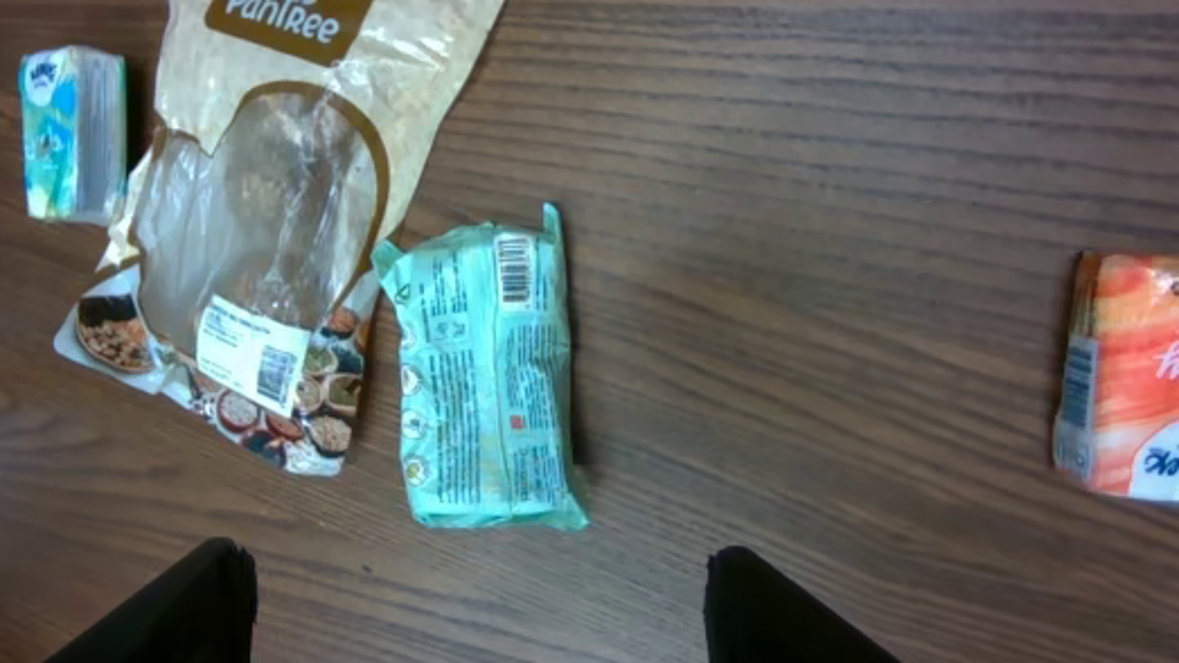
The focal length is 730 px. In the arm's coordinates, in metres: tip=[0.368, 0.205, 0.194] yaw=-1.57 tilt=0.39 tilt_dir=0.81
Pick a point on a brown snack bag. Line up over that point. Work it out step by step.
Brown snack bag: pixel (289, 179)
Where the gripper would land: (648, 322)
Error right in the image ~ -0.139 m
Error up in the image ~ 0.055 m
Image right, in the arm's axes = (cos(yaw), sin(yaw)) = (cos(-1.57), sin(-1.57)) = (0.001, -1.000)
Image up, in the arm's axes = (-sin(yaw), cos(yaw)) = (1.000, 0.001)
Move = error right * image right + error up * image up = -0.139 * (0.001, -1.000) + 0.055 * (1.000, 0.001) = (0.055, 0.139) m
Target = tip + move = (0.368, 0.205) + (0.055, 0.139) = (0.423, 0.344) m
Distance to move = sqrt(0.055**2 + 0.139**2) = 0.149 m
Lined up to begin with (within 0.02 m)? 0.149 >= 0.02, so no
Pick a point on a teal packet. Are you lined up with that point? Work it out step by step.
Teal packet: pixel (485, 389)
Where the gripper would land: (648, 322)
Error right in the image ~ -0.060 m
Error up in the image ~ -0.027 m
Image right, in the arm's axes = (cos(yaw), sin(yaw)) = (cos(-1.57), sin(-1.57)) = (0.001, -1.000)
Image up, in the arm's axes = (-sin(yaw), cos(yaw)) = (1.000, 0.001)
Move = error right * image right + error up * image up = -0.060 * (0.001, -1.000) + (-0.027) * (1.000, 0.001) = (-0.027, 0.060) m
Target = tip + move = (0.368, 0.205) + (-0.027, 0.060) = (0.341, 0.265) m
Distance to move = sqrt((-0.027)**2 + 0.060**2) = 0.066 m
Lined up (within 0.02 m)? 0.066 >= 0.02, so no
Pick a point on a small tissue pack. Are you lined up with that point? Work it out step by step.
Small tissue pack: pixel (73, 129)
Where the gripper would land: (648, 322)
Error right in the image ~ -0.242 m
Error up in the image ~ 0.077 m
Image right, in the arm's axes = (cos(yaw), sin(yaw)) = (cos(-1.57), sin(-1.57)) = (0.001, -1.000)
Image up, in the arm's axes = (-sin(yaw), cos(yaw)) = (1.000, 0.001)
Move = error right * image right + error up * image up = -0.242 * (0.001, -1.000) + 0.077 * (1.000, 0.001) = (0.077, 0.242) m
Target = tip + move = (0.368, 0.205) + (0.077, 0.242) = (0.445, 0.447) m
Distance to move = sqrt(0.077**2 + 0.242**2) = 0.254 m
Lined up (within 0.02 m)? 0.254 >= 0.02, so no
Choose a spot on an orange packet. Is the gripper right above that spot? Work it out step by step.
Orange packet: pixel (1141, 379)
Where the gripper would land: (648, 322)
Error right in the image ~ 0.148 m
Error up in the image ~ -0.005 m
Image right, in the arm's axes = (cos(yaw), sin(yaw)) = (cos(-1.57), sin(-1.57)) = (0.001, -1.000)
Image up, in the arm's axes = (-sin(yaw), cos(yaw)) = (1.000, 0.001)
Move = error right * image right + error up * image up = 0.148 * (0.001, -1.000) + (-0.005) * (1.000, 0.001) = (-0.005, -0.148) m
Target = tip + move = (0.368, 0.205) + (-0.005, -0.148) = (0.363, 0.057) m
Distance to move = sqrt((-0.005)**2 + (-0.148)**2) = 0.148 m
Lined up (within 0.02 m)? 0.148 >= 0.02, so no
